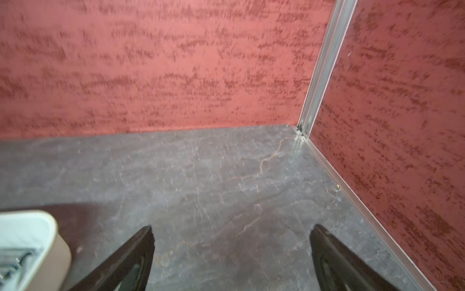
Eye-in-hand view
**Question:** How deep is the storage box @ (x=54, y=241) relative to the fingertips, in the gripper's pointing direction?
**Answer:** Looks like 59 millimeters.

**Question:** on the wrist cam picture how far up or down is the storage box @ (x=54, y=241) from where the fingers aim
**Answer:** Approximately 94 millimeters down.

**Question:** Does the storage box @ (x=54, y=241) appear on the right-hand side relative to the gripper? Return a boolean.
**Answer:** false

